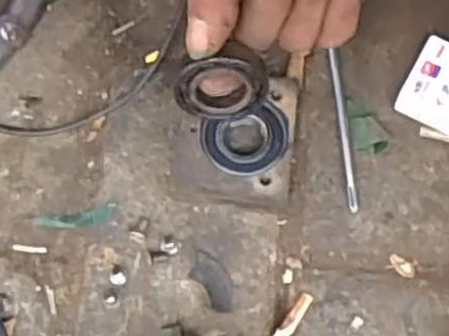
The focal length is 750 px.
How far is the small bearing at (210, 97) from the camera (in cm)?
36.9
